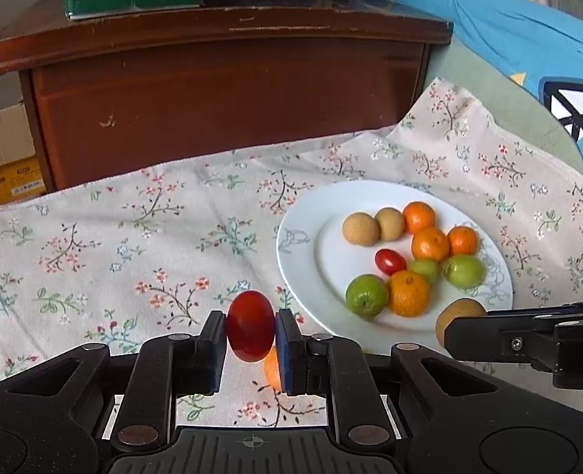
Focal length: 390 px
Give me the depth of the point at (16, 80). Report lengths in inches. 18.8 in.
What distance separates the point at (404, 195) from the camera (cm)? 38.1 cm.
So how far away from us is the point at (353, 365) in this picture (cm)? 9.3 cm.
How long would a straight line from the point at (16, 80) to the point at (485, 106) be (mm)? 675 mm.
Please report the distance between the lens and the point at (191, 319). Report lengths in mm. 261 mm.
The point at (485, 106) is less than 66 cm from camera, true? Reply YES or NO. YES.
